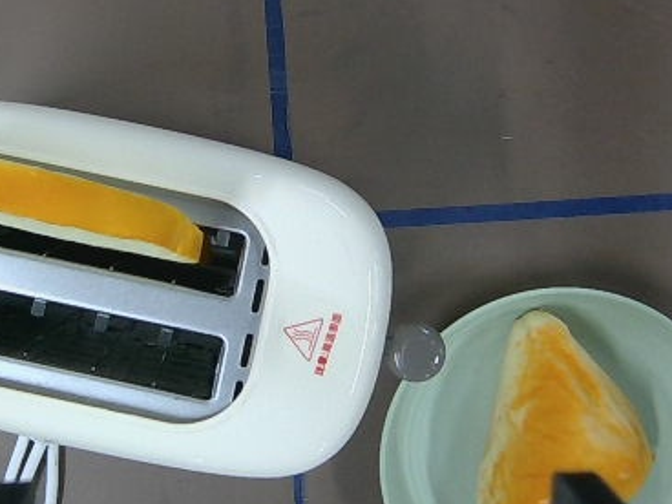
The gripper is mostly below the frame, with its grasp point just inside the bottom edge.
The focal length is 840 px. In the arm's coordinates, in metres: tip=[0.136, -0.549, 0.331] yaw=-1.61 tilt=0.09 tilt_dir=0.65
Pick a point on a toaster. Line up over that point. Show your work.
Toaster: pixel (231, 362)
Going straight down, the gripper lands at: (282, 327)
Gap right in the image ≈ -0.020 m
Gap up in the image ≈ -0.015 m
Image right, in the arm's axes = (cos(yaw), sin(yaw)) = (cos(-1.61), sin(-1.61)) = (-0.039, -0.999)
Image up, in the arm's axes = (-sin(yaw), cos(yaw)) = (0.999, -0.039)
Move = gap right × image right + gap up × image up = -0.020 × (-0.039, -0.999) + (-0.015) × (0.999, -0.039) = (-0.014, 0.021) m
Goal = tip + move = (0.136, -0.549) + (-0.014, 0.021) = (0.122, -0.528) m
Length of the move = √((-0.014)² + 0.021²) = 0.025 m
Lined up already (within 0.02 m)? 0.025 ≥ 0.02, so no
